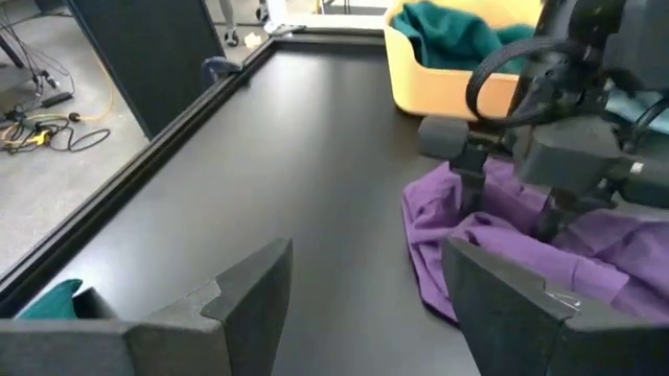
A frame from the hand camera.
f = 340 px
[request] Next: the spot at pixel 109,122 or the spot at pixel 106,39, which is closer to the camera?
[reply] the spot at pixel 106,39
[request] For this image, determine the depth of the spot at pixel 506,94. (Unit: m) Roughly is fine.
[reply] 0.4 m
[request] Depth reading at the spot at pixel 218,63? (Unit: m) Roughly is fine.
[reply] 0.6 m
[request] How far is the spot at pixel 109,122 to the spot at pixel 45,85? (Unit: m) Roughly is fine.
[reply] 1.1 m
